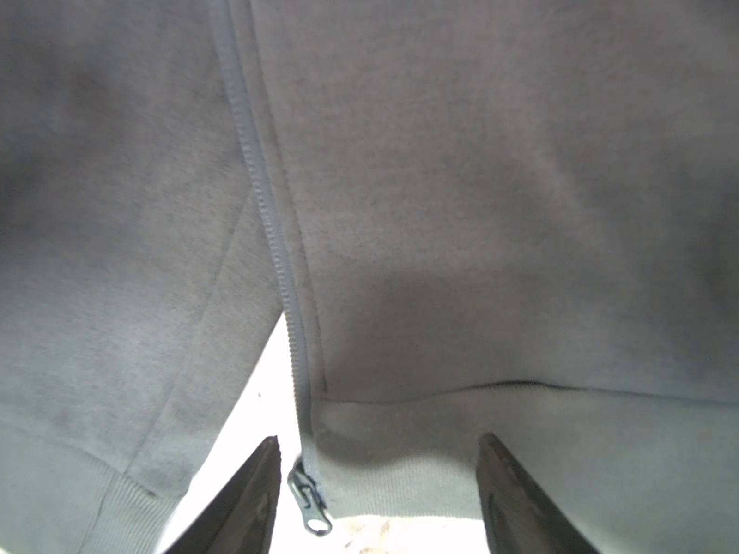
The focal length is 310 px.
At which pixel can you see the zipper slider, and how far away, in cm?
(311, 506), 12.5 cm

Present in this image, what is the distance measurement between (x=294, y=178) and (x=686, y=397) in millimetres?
133

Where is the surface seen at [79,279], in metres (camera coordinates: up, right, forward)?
(-0.001, -0.104, 0.115)

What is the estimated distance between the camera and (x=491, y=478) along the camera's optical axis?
8.2 centimetres

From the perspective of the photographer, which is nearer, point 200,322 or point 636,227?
point 636,227

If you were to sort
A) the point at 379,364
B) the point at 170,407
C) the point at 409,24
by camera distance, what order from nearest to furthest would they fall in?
1. the point at 409,24
2. the point at 379,364
3. the point at 170,407

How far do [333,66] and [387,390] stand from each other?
0.311 ft

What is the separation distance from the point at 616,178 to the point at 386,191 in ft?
0.204

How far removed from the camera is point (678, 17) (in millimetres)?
72

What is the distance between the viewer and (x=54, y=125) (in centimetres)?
10.2

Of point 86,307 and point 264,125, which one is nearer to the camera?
point 264,125

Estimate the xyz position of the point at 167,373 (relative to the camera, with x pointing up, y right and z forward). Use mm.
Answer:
(-34, -76, 120)

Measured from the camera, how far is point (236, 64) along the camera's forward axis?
0.295 feet

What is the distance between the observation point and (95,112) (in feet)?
0.329

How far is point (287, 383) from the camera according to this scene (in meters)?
0.117

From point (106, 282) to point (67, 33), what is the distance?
2.90 inches

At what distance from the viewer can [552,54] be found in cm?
7.8

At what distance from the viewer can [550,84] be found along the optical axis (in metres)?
0.079
